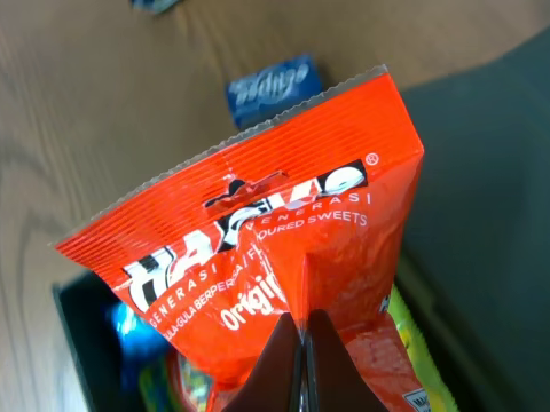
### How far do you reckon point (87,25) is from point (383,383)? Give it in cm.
47 cm.

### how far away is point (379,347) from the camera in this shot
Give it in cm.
11 cm.

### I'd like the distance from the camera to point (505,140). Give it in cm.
25 cm.

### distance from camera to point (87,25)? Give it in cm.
42 cm.

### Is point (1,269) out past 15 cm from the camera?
Yes.

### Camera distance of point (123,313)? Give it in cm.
24 cm.

